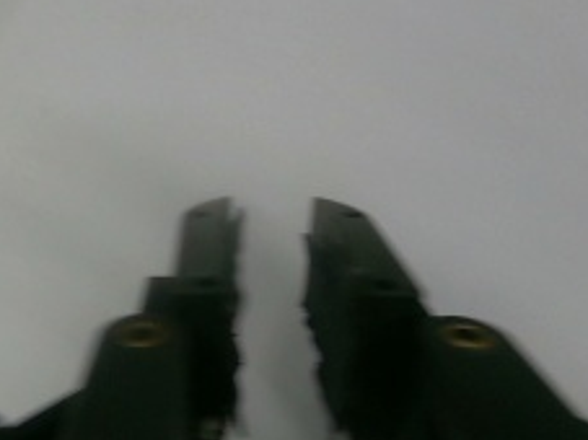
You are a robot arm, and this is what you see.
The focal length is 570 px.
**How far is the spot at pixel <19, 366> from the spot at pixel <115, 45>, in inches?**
4.3 in.

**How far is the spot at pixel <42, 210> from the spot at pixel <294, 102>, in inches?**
3.3 in.

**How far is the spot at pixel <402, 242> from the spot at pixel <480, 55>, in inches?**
3.2 in.

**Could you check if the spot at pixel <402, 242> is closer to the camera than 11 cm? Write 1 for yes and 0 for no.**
0

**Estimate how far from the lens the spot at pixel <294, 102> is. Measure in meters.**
0.180 m.

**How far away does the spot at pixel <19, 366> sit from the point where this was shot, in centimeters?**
12.6 cm.

